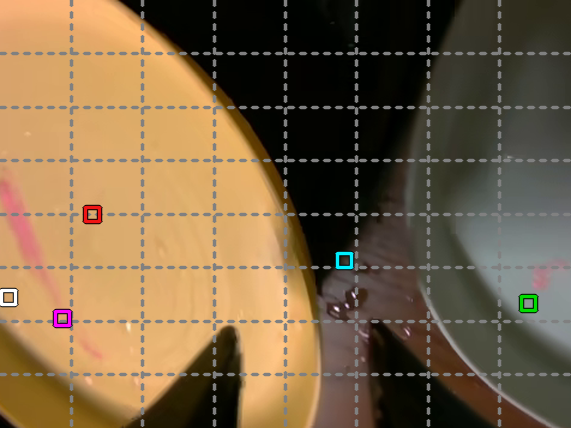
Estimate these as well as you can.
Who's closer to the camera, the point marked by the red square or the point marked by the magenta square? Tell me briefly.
Going with the point marked by the red square.

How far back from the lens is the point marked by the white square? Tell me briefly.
Approximately 18 cm.

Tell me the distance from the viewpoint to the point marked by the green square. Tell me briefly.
Close to 11 cm.

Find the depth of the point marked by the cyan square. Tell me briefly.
Approximately 13 cm.

